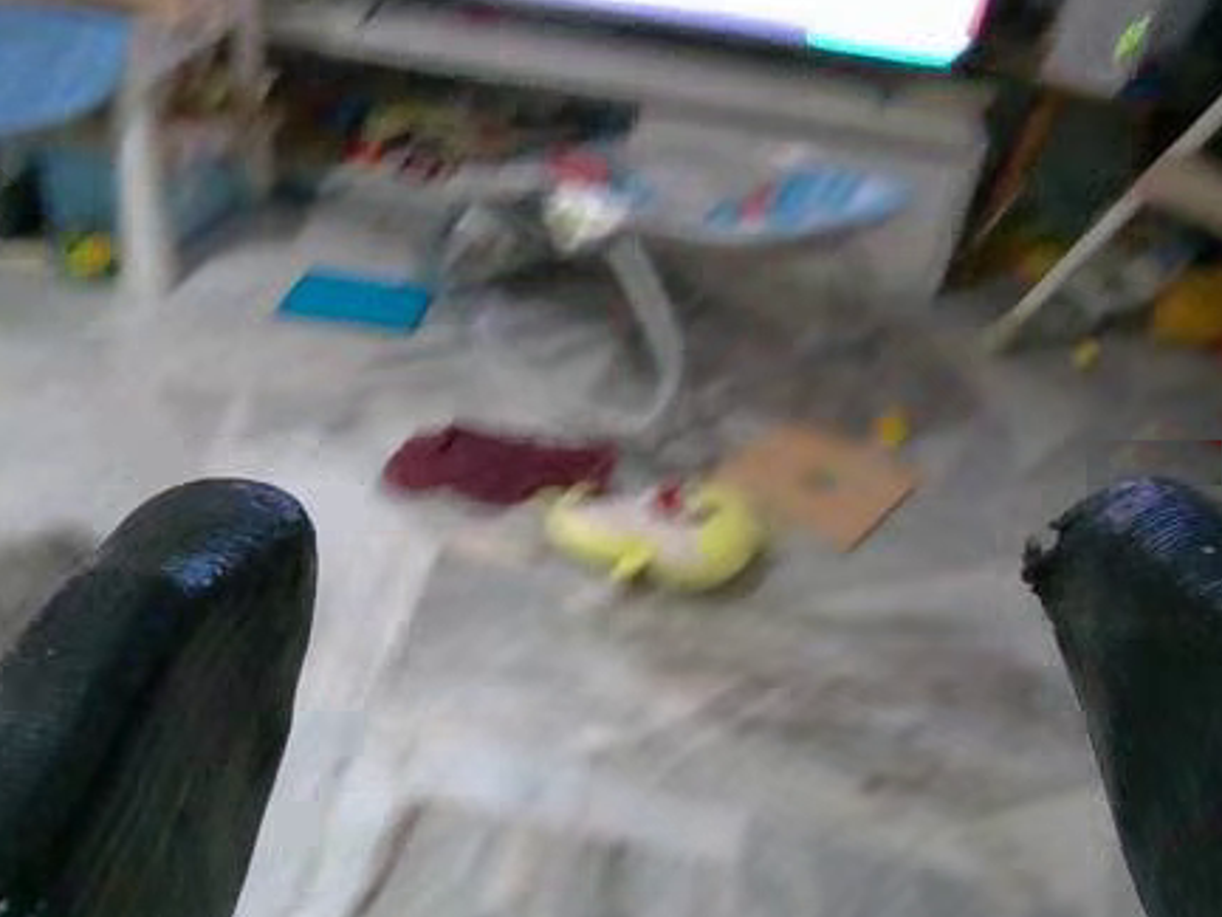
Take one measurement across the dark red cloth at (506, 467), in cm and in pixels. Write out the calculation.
Actual size ≈ 26.6 cm
Endpoints: (395, 455), (611, 479)
Size in pixels = √((611 − 395)² + (479 − 455)²) = 217 px
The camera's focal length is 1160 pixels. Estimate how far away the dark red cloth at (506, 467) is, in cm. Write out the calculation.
Distance = focal length × actual size / size in pixels = 1160 × 26.6 / 217 = 142.2 cm
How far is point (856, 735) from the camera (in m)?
1.131
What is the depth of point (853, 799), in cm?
106.3
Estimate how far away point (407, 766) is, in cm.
104.0
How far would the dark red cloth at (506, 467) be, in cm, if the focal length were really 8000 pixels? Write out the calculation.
Distance = focal length × actual size / size in pixels = 8000 × 26.6 / 217 = 980.6 cm
